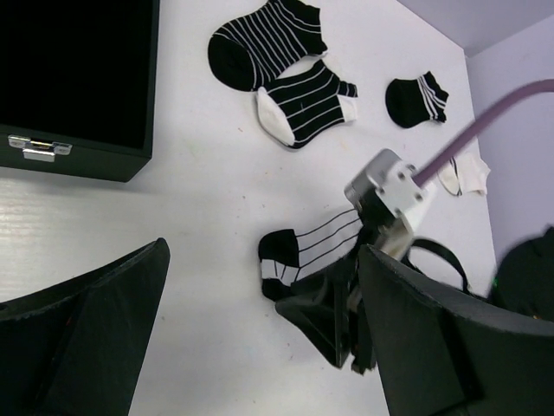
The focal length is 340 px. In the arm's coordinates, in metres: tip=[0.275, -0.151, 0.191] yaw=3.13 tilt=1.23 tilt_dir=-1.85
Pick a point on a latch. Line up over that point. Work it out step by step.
Latch: at (35, 151)
Going straight down, the gripper lands at: (143, 272)
Error right in the picture ≈ -0.090 m
Error up in the picture ≈ 0.065 m
Picture right, in the arm's axes = (cos(yaw), sin(yaw)) = (cos(3.13), sin(3.13)) = (-1.000, 0.012)
Picture up, in the arm's axes = (-sin(yaw), cos(yaw)) = (-0.012, -1.000)
Move = error right × picture right + error up × picture up = -0.090 × (-1.000, 0.012) + 0.065 × (-0.012, -1.000) = (0.089, -0.066) m
Target = tip + move = (0.275, -0.151) + (0.089, -0.066) = (0.364, -0.217) m
Distance to move = √(0.089² + (-0.066)²) = 0.111 m
Lined up already (within 0.02 m)? 0.111 ≥ 0.02, so no
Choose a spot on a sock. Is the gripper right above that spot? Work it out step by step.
Sock: at (254, 47)
Going straight down, the gripper lands at: (143, 272)
Error right in the picture ≈ 0.093 m
Error up in the picture ≈ 0.266 m
Picture right, in the arm's axes = (cos(yaw), sin(yaw)) = (cos(3.13), sin(3.13)) = (-1.000, 0.012)
Picture up, in the arm's axes = (-sin(yaw), cos(yaw)) = (-0.012, -1.000)
Move = error right × picture right + error up × picture up = 0.093 × (-1.000, 0.012) + 0.266 × (-0.012, -1.000) = (-0.096, -0.265) m
Target = tip + move = (0.275, -0.151) + (-0.096, -0.265) = (0.179, -0.416) m
Distance to move = √((-0.096)² + (-0.265)²) = 0.282 m
Lined up (within 0.02 m)? 0.282 ≥ 0.02, so no
